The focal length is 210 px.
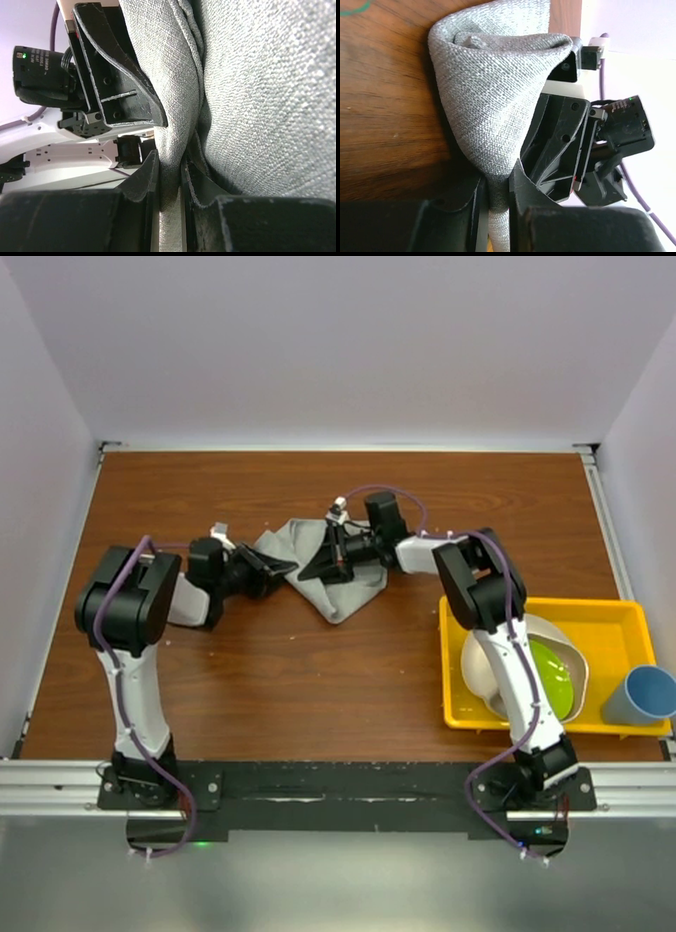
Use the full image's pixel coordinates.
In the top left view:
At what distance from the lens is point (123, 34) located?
160 mm

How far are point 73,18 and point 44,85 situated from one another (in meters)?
0.091

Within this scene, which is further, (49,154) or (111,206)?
(49,154)

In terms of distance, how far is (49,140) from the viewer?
0.344m

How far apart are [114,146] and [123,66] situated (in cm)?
41.0

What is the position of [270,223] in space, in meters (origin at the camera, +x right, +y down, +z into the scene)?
(0.015, 0.014, 0.031)

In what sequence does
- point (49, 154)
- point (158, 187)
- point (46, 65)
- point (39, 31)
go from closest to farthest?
point (158, 187), point (46, 65), point (49, 154), point (39, 31)

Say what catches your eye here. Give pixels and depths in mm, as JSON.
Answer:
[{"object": "green LED", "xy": [24, 55], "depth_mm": 212}]

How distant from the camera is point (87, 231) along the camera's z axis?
0.099 feet

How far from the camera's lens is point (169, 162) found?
4.74 inches

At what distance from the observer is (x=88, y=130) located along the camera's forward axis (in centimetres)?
31.7

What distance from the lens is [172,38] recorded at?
0.104 m

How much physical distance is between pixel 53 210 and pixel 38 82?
234 millimetres

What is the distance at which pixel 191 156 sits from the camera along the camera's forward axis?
140 millimetres

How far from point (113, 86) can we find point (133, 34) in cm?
6.7

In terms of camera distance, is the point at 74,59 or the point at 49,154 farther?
the point at 49,154

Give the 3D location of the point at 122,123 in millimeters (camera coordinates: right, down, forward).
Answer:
(-39, -4, 163)

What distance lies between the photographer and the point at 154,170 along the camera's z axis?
0.103m
